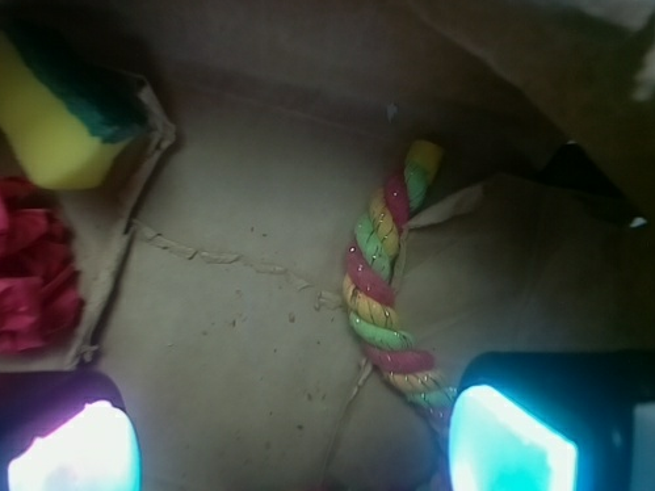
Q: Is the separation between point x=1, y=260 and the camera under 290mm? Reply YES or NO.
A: YES
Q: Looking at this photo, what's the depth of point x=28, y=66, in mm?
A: around 121mm
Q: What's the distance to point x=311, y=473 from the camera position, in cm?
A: around 16.9cm
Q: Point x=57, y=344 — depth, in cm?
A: around 15.2cm
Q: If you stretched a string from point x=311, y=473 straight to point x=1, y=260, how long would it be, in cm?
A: around 13.8cm
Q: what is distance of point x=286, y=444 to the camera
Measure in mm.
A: around 169mm
